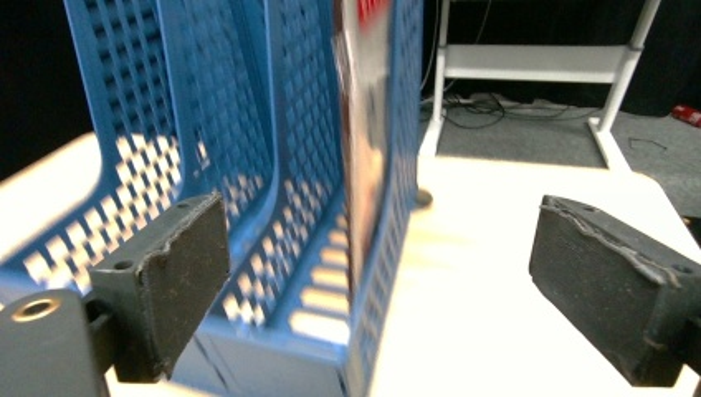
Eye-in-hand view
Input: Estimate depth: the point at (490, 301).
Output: 287 millimetres from the camera.
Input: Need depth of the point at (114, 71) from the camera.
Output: Looks like 305 millimetres.
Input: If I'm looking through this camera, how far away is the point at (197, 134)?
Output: Maybe 293 millimetres.
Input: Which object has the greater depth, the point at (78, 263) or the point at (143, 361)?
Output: Farther: the point at (78, 263)
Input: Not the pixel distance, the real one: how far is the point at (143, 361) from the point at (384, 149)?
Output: Best guess: 182 millimetres.
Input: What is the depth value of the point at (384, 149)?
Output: 226 millimetres, roughly.
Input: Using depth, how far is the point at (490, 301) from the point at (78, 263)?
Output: Around 330 millimetres.
